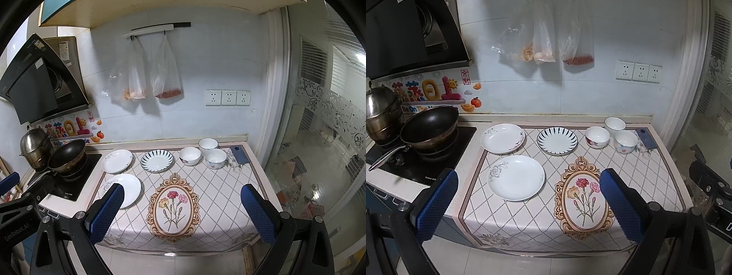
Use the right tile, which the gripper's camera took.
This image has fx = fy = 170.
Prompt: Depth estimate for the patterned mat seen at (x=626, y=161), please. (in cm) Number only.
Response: 63.6

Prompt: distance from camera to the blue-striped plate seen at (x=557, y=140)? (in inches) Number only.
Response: 31.0

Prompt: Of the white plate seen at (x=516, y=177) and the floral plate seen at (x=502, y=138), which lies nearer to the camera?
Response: white plate

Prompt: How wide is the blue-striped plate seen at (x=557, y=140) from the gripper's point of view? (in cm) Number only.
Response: 19.3

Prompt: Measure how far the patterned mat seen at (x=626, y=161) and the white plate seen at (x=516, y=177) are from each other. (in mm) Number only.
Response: 463

